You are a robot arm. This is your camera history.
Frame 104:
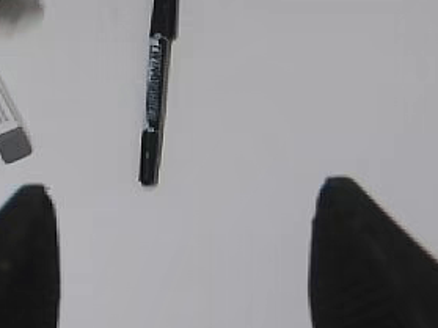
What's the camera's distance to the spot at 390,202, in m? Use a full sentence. From the lens, the spot at 390,202 is about 0.379 m away.
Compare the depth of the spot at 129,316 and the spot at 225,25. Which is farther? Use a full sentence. Looking at the spot at 129,316 and the spot at 225,25, the one further back is the spot at 225,25.
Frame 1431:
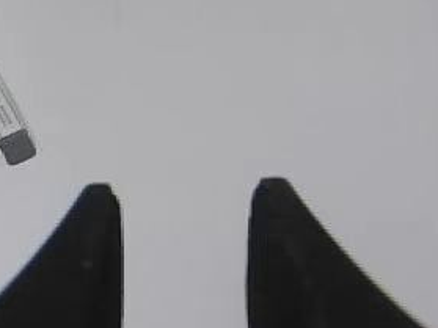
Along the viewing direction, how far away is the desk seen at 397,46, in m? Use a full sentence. The depth of the desk seen at 397,46 is 0.424 m.
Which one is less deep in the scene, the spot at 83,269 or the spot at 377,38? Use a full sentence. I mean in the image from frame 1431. Weighing the spot at 83,269 against the spot at 377,38 for camera distance, the nearer is the spot at 83,269.
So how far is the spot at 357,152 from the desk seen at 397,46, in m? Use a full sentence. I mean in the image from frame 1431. The direct distance between the spot at 357,152 and the desk seen at 397,46 works out to 0.075 m.
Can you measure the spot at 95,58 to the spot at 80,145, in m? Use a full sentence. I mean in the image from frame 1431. The straight-line distance between the spot at 95,58 and the spot at 80,145 is 0.056 m.
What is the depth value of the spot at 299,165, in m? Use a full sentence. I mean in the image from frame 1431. Measured from the camera, the spot at 299,165 is 0.385 m away.
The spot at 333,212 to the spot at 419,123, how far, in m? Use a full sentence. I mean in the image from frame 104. distance from the spot at 333,212 to the spot at 419,123 is roughly 0.310 m
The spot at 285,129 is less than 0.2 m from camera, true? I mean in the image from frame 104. no
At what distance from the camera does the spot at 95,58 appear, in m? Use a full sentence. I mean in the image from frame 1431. In camera coordinates, the spot at 95,58 has a depth of 0.421 m.
